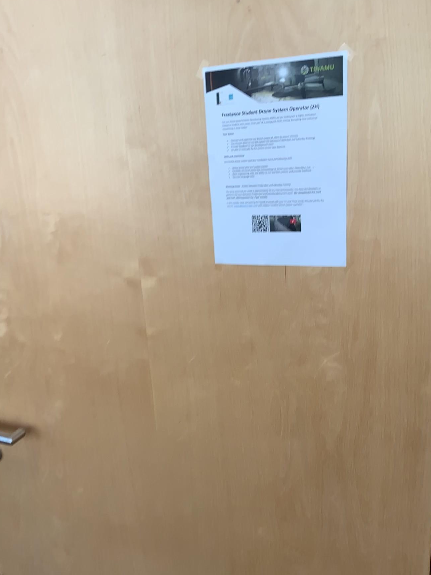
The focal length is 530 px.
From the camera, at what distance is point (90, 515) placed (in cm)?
115

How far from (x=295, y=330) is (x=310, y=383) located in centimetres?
9

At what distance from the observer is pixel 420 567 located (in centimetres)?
88

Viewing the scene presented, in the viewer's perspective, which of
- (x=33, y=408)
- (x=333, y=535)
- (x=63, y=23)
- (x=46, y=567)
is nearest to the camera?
(x=63, y=23)

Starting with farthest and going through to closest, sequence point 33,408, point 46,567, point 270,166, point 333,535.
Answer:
point 46,567 > point 33,408 > point 333,535 > point 270,166

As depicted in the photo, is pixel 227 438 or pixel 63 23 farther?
pixel 227 438

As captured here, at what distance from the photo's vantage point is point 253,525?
3.22ft

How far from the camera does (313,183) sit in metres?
0.77

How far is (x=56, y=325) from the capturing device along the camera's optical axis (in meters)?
1.03

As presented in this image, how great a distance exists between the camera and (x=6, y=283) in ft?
3.42

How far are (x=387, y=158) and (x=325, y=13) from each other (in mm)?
210

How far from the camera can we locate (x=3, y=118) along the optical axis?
94 centimetres

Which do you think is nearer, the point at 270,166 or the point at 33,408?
the point at 270,166

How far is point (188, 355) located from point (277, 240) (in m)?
0.27

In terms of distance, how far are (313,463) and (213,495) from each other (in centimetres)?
21

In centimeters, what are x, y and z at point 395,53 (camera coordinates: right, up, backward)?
(23, 30, -69)

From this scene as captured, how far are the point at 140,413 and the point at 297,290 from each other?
0.40 m

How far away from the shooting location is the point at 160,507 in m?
1.05

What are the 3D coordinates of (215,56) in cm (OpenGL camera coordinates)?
(0, 34, -78)

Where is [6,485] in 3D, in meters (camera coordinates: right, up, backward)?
(-0.48, -0.45, -1.23)

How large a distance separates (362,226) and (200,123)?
29 cm

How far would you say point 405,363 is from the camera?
797mm

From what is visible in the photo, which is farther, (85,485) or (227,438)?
(85,485)
